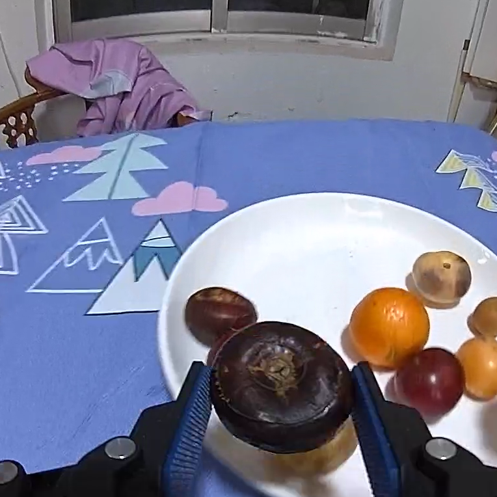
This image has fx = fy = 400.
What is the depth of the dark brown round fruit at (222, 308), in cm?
23.1
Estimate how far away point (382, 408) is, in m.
0.09
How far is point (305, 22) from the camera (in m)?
1.17
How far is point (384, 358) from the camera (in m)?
0.22
